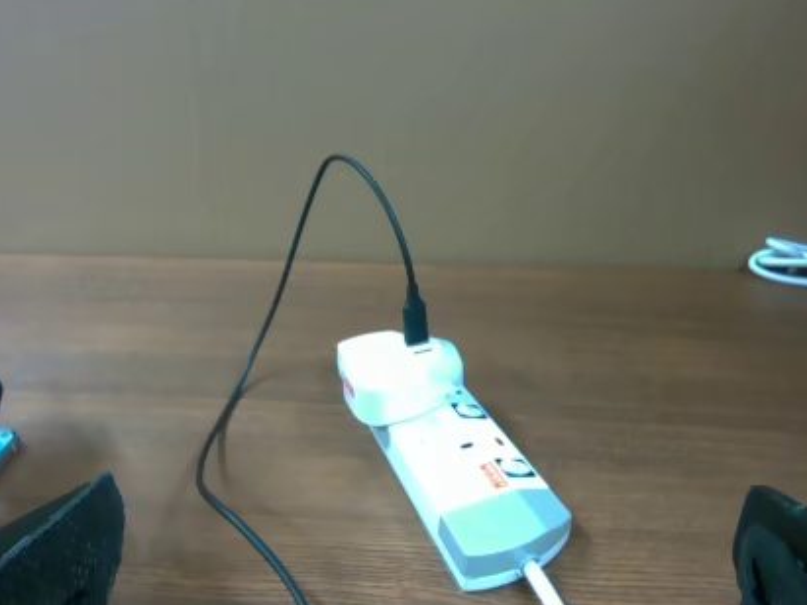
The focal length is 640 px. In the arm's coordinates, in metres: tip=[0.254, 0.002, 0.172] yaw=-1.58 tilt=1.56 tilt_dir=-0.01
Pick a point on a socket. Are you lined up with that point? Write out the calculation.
Socket: at (446, 450)
Going straight down, the gripper lands: below the picture
Offset right in the picture ≈ 0.011 m
Offset up in the picture ≈ 0.205 m
Picture right, in the arm's axes = (cos(yaw), sin(yaw)) = (cos(-1.58), sin(-1.58)) = (-0.009, -1.000)
Picture up, in the arm's axes = (-sin(yaw), cos(yaw)) = (1.000, -0.009)
Move = offset right * picture right + offset up * picture up = 0.011 * (-0.009, -1.000) + 0.205 * (1.000, -0.009) = (0.205, -0.013) m
Goal = tip + move = (0.254, 0.002) + (0.205, -0.013) = (0.459, -0.011) m
Distance to move = sqrt(0.205^2 + (-0.013)^2) = 0.205 m
Lined up (within 0.02 m)? 0.205 >= 0.02, so no
